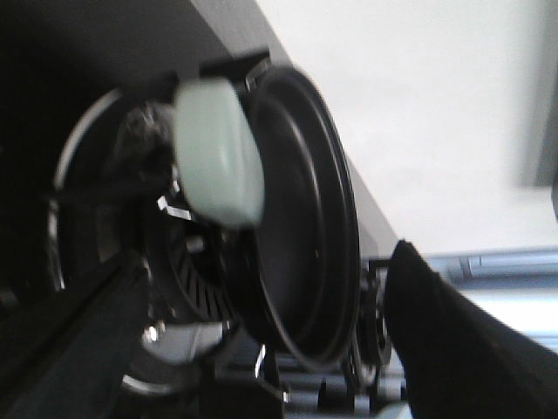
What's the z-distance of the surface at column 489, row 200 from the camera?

Roughly 83.2 centimeters from the viewpoint.

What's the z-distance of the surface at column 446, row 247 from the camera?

Roughly 111.7 centimeters from the viewpoint.

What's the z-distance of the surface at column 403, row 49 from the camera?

Roughly 47.5 centimeters from the viewpoint.

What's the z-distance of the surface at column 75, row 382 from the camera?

Roughly 7.1 centimeters from the viewpoint.

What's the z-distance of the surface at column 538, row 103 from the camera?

Roughly 54.8 centimeters from the viewpoint.

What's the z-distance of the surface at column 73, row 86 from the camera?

Roughly 20.3 centimeters from the viewpoint.

